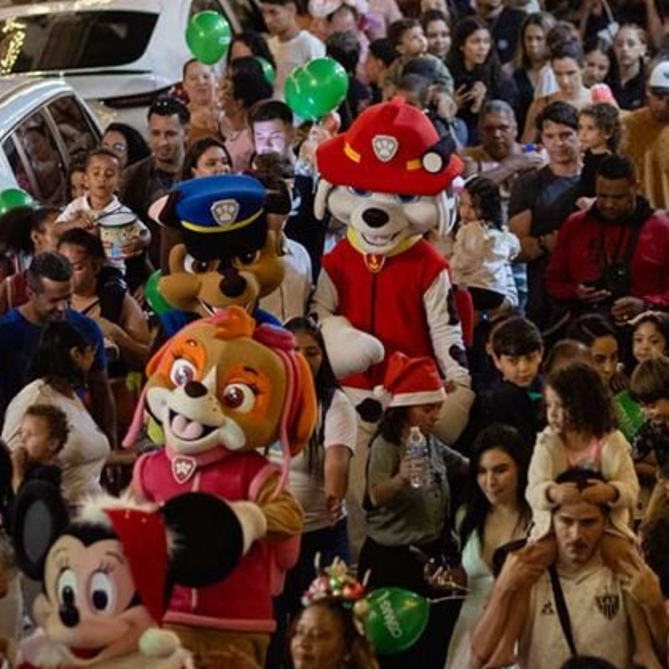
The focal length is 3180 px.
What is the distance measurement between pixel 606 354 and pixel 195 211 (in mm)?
2255

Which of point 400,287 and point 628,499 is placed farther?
point 400,287

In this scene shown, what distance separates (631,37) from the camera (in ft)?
61.7

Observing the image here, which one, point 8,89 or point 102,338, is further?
point 8,89

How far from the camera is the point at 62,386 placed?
1093 centimetres

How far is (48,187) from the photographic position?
14709 millimetres

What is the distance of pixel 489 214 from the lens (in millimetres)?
13567

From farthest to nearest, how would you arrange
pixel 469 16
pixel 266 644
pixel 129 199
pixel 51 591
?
pixel 469 16 → pixel 129 199 → pixel 266 644 → pixel 51 591

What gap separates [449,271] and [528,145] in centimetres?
390

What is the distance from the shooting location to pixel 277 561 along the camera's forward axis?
975 centimetres

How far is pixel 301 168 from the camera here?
14.7m

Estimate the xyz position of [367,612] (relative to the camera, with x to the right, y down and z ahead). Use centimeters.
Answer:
(9, 79, 906)

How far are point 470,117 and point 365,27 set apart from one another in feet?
7.58

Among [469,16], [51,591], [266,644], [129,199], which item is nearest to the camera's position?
[51,591]

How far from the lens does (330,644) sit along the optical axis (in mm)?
8303

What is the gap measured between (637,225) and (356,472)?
2966 millimetres

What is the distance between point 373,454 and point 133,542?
2.77 metres

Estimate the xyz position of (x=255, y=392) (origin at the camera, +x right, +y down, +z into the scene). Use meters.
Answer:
(-0.24, 0.18, 9.58)

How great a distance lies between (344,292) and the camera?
455 inches

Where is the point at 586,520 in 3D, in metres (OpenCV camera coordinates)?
(0.72, 0.53, 9.06)

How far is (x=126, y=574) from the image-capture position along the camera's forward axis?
8.14 meters

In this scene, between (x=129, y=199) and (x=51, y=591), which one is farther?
(x=129, y=199)

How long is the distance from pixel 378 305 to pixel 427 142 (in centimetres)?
62
